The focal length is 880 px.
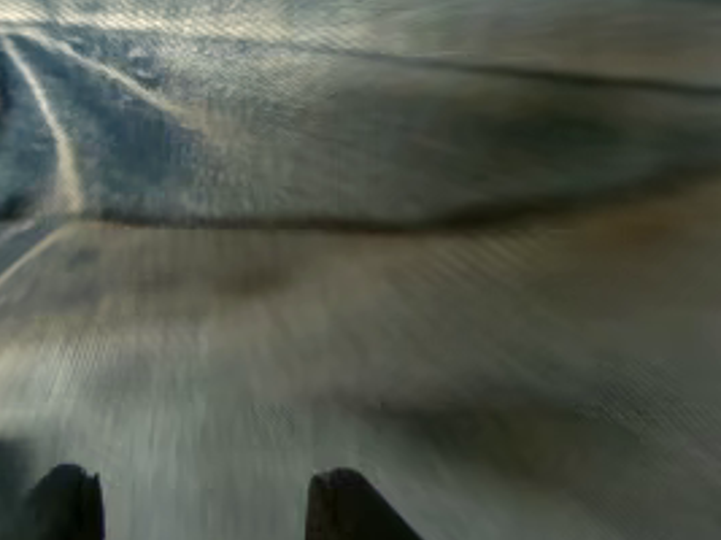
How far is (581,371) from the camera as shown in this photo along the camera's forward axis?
12.4 cm

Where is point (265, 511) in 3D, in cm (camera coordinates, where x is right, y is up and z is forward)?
(-1.5, -3.7, 13.6)

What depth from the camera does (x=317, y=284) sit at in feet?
0.442

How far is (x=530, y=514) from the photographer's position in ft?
0.418

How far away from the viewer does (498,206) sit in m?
0.124

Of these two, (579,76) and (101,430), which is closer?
(579,76)

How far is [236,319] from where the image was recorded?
0.139 m

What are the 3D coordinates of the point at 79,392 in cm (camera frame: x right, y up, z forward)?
(-4.8, -2.1, 14.7)

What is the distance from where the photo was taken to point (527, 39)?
122 mm

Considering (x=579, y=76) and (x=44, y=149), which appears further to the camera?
(x=44, y=149)

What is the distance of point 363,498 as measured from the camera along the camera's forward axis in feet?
0.289

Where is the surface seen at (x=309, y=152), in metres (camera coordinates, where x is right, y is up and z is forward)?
(-0.008, 0.018, 0.133)

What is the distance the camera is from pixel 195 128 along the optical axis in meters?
0.138

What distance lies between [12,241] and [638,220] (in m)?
0.099

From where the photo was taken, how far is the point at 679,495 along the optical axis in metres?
0.123

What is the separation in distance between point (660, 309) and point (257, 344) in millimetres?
57

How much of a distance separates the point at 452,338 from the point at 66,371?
6.6cm

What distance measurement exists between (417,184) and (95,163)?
55 millimetres
